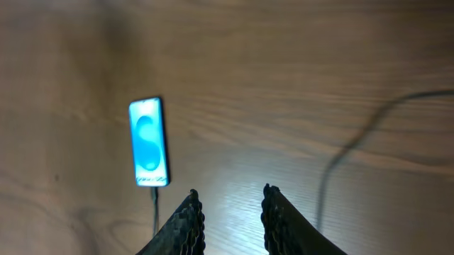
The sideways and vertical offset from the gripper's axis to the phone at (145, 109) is 14.4 cm to the left and 7.3 cm down.
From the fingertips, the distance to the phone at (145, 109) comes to 35.5 cm.
